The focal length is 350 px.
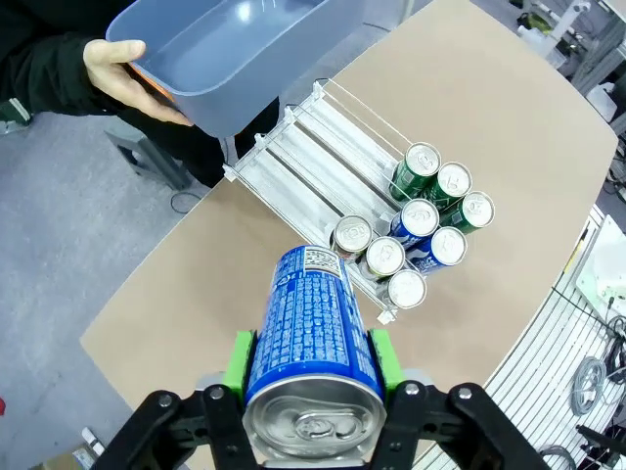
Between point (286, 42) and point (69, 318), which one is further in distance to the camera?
point (69, 318)

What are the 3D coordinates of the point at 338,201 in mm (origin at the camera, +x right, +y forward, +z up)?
(41, 599, 62)

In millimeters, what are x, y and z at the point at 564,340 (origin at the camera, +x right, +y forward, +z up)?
(612, 681, -252)

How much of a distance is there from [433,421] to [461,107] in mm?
686

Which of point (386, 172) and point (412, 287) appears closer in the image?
point (412, 287)

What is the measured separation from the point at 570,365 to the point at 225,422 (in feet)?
3.021

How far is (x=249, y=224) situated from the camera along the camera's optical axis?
59.7 centimetres

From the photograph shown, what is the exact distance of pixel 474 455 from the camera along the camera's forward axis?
0.275 ft

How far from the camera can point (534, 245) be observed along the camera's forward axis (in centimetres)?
59.0

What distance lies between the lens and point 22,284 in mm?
1419

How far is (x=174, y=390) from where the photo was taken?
0.543 metres

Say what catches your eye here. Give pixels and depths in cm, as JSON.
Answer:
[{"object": "blue Pocari can", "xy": [310, 337], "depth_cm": 11.7}]

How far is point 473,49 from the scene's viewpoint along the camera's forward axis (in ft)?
2.211

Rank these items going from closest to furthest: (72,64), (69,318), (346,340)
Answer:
(346,340)
(72,64)
(69,318)

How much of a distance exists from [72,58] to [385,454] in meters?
0.450

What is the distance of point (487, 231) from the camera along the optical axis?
59.5cm

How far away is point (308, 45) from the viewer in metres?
0.347
